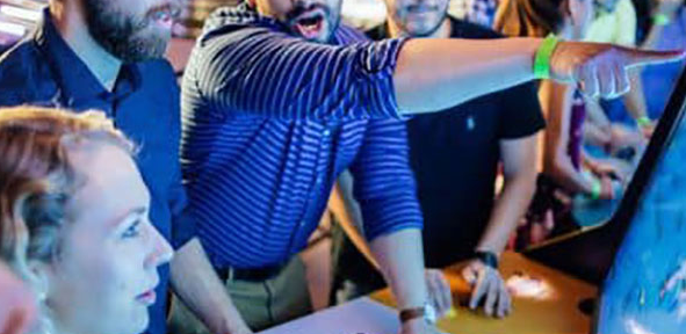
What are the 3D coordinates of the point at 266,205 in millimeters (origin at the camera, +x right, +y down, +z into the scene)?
(-157, 79, 1753)

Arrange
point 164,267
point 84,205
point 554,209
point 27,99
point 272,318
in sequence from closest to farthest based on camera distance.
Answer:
point 84,205 < point 27,99 < point 164,267 < point 272,318 < point 554,209

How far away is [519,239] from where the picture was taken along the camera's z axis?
282 centimetres

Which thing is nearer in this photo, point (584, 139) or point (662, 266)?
point (662, 266)

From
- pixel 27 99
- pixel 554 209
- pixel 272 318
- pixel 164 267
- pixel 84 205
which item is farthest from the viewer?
pixel 554 209

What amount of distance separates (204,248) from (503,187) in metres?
0.77

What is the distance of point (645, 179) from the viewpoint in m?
1.48

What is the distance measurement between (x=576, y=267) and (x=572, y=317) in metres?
0.24

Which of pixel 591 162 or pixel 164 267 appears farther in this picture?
pixel 591 162

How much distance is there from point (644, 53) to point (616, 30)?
313 cm

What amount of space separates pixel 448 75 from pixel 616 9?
3086 millimetres

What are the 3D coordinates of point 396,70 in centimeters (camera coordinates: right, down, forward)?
(7, -13, 110)

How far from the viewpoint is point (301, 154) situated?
1.72 meters

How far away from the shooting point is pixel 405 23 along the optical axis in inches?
84.7

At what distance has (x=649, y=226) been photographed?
1.31m

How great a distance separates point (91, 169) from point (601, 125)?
9.28ft

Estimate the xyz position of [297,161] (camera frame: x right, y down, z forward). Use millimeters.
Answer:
(-91, -11, 1725)

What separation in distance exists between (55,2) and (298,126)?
0.51 m

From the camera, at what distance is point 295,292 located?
1.96 metres

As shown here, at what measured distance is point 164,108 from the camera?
5.35 feet

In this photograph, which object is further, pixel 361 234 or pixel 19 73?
pixel 361 234

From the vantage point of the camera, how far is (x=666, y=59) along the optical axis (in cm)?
97

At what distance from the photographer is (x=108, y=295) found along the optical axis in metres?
1.05
